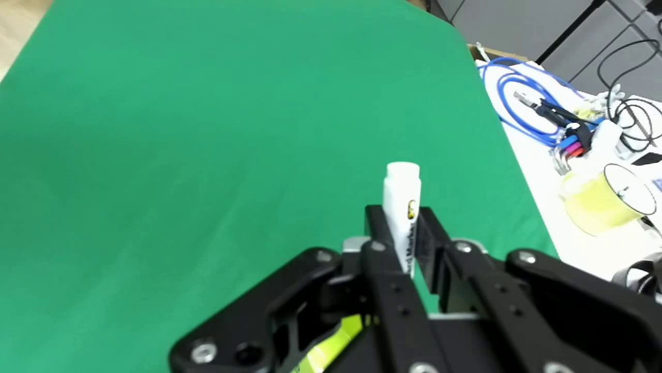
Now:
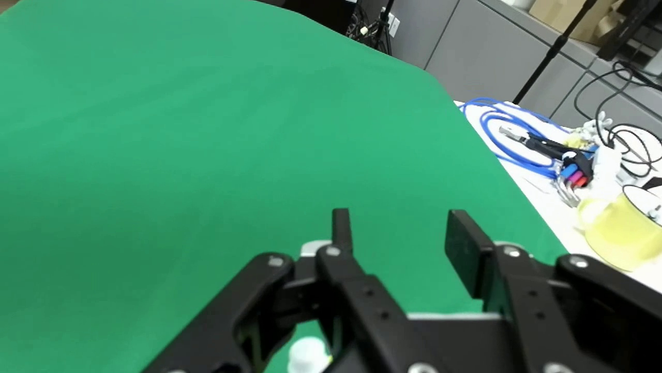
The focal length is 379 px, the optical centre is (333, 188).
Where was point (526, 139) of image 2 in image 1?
[538, 105]
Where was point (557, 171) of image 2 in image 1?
[558, 140]
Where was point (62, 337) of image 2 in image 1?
[162, 249]
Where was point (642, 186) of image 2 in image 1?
[633, 161]
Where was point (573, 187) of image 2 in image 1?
[567, 157]
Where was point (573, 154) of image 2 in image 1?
[576, 126]
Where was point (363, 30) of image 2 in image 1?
out of view
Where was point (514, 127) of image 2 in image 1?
[529, 92]
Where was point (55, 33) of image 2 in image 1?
out of view
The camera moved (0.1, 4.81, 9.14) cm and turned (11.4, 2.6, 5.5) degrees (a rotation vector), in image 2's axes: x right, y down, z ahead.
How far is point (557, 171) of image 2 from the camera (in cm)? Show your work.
Match in image 1: (558, 140)
Lens distortion: small
With the camera's turn undone = (558, 140) rotated by (-11.4, -2.6, -5.5) degrees = (531, 196)
Parallax in x = 531 − 557 = -26 px
Pixels from centre = 531 − 333 = 198 px
Depth = (focal length × move right − pixels from centre × move ahead) ÷ parallax = (379 × 0.1 − 198 × 9.14) ÷ (-26) = (37.9 − 1809.72) ÷ (-26) = -1771.82 ÷ (-26) = 68.1 cm
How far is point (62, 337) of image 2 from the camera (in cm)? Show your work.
Match in image 1: (162, 249)
Lens distortion: small
With the camera's turn undone = (162, 249) rotated by (-11.4, -2.6, -5.5) degrees = (141, 351)
Parallax in x = 141 − 62 = 79 px
Pixels from centre = 141 − 333 = -192 px
Depth = (focal length × move right − pixels from centre × move ahead) ÷ parallax = (379 × 0.1 − (-192) × 9.14) ÷ 79 = (37.9 − (-1754.88)) ÷ 79 = 1792.78 ÷ 79 = 22.7 cm
